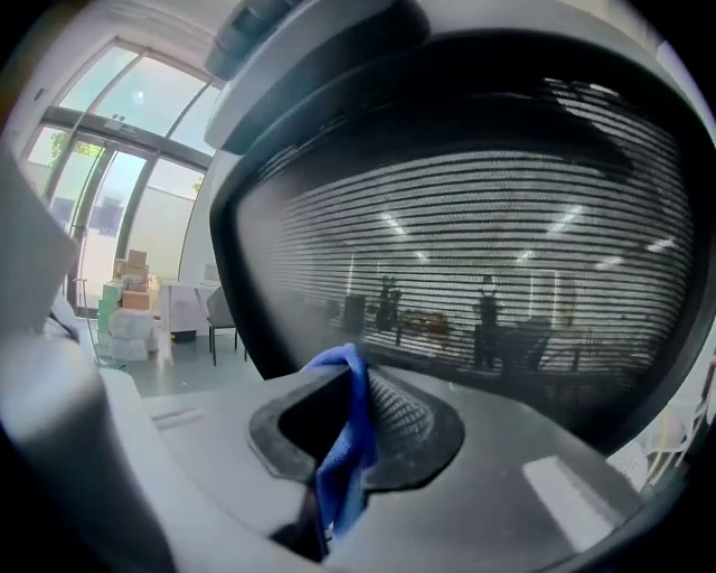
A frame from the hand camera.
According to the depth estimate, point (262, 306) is 20.9 cm from the camera.
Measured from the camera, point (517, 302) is 7.6 cm away.
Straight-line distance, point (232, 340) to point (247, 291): 236.0 cm.
